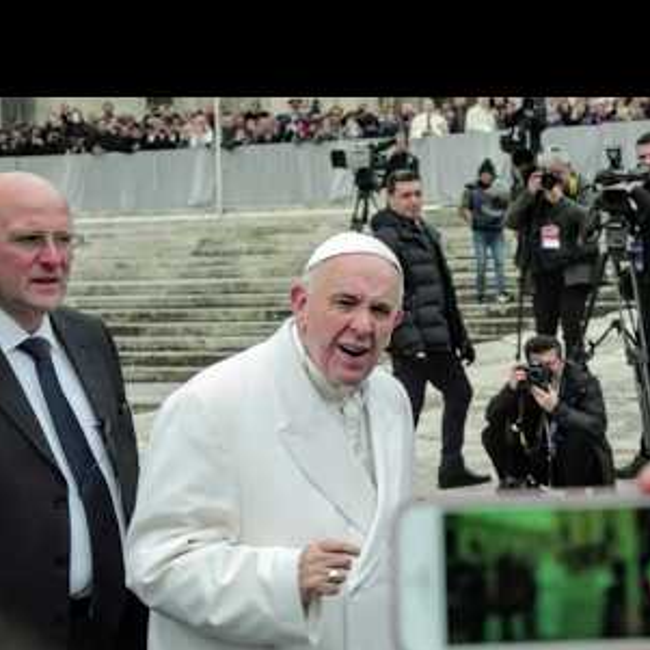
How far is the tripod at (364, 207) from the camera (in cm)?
1380.1
